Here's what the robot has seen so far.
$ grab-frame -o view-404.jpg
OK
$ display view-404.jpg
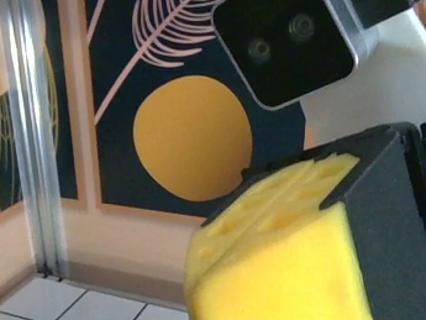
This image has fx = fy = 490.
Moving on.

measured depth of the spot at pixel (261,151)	26.2 inches
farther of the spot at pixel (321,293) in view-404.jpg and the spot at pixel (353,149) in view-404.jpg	The spot at pixel (353,149) in view-404.jpg
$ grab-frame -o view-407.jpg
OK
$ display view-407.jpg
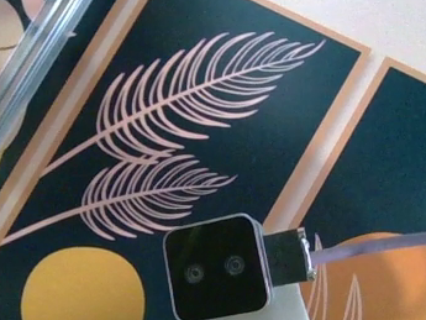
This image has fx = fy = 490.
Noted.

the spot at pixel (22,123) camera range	28.2 inches
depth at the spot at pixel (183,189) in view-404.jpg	28.3 inches
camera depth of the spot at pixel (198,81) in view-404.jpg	26.2 inches
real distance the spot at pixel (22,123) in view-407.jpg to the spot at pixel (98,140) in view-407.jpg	4.7 inches
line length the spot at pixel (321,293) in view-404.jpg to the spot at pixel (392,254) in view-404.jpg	0.9 inches
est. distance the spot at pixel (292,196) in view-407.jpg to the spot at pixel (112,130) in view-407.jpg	10.5 inches
